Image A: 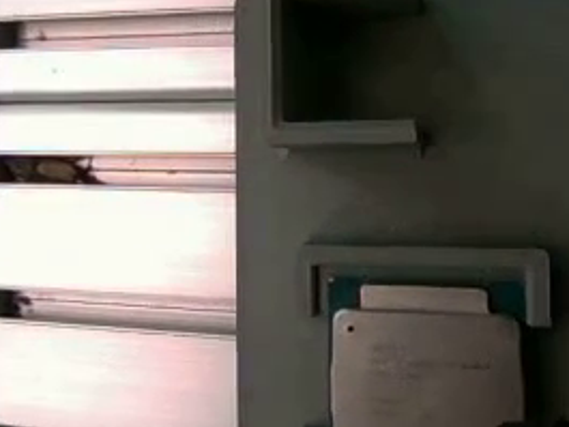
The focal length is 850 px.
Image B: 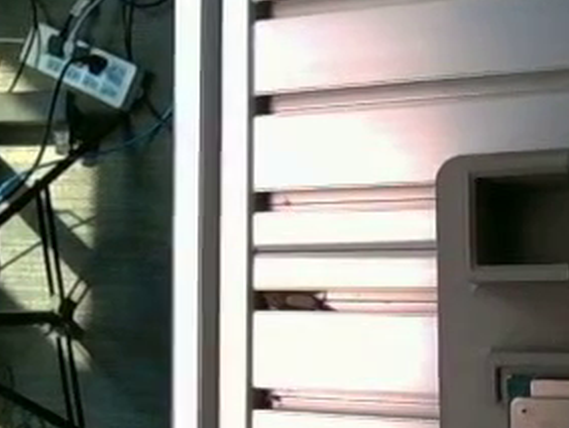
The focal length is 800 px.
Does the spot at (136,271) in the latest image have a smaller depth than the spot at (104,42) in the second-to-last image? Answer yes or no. no
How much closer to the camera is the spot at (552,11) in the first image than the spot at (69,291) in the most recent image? 41.5 inches
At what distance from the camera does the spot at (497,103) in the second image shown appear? 11.6 inches
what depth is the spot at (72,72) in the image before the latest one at 10.0 inches
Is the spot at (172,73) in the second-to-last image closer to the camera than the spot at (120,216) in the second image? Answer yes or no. yes
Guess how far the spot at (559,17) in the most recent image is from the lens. 11.5 inches
